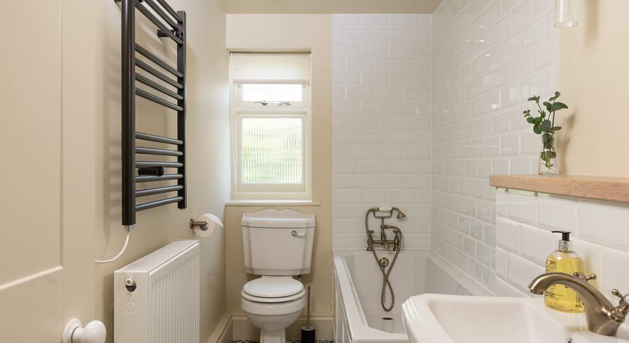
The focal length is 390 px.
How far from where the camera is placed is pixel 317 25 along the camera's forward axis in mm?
3020

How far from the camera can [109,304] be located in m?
1.34

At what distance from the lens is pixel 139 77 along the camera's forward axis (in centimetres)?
139

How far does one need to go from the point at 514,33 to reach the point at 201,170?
69.8 inches

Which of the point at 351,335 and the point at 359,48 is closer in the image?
the point at 351,335

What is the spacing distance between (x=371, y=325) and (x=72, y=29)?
2401 mm

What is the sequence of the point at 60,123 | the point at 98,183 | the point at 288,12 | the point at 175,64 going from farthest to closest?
1. the point at 288,12
2. the point at 175,64
3. the point at 98,183
4. the point at 60,123

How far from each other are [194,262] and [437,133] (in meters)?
1.88

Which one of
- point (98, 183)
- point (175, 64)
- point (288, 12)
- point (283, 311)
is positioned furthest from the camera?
point (288, 12)

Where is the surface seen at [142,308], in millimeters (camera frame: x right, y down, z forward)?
(-572, 456, 1310)

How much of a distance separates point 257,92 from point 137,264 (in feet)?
6.68

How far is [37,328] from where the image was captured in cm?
68

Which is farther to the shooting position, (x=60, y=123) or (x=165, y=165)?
(x=165, y=165)

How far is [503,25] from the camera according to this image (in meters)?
1.79

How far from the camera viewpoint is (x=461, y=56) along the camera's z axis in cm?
235

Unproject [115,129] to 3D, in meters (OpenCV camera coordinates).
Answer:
(-0.68, -0.14, 1.35)

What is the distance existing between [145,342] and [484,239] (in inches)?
63.6

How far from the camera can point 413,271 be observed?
9.47 feet

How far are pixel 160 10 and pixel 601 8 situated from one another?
4.99ft

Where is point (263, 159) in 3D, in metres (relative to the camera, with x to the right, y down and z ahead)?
(-0.41, -0.09, 3.20)

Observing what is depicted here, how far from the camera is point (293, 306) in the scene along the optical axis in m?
2.41

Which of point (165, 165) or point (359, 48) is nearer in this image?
point (165, 165)

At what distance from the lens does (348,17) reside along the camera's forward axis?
3.00 metres
